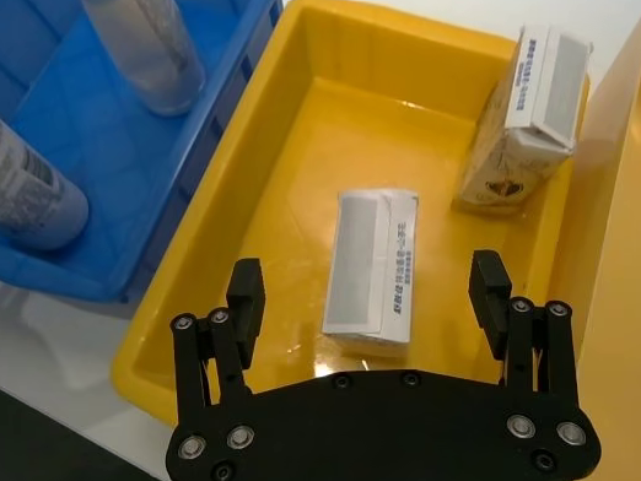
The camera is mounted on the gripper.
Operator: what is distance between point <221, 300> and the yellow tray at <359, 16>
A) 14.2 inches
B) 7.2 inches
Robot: B) 7.2 inches
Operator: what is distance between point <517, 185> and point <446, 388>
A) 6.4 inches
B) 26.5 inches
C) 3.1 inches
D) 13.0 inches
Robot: A) 6.4 inches
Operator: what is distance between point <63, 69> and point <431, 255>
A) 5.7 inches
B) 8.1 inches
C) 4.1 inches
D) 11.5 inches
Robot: D) 11.5 inches
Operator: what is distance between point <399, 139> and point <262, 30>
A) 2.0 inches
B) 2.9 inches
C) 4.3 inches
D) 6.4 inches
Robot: C) 4.3 inches
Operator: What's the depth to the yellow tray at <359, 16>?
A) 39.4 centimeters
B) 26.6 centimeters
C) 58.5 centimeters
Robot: B) 26.6 centimeters
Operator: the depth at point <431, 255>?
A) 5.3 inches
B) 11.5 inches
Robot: B) 11.5 inches
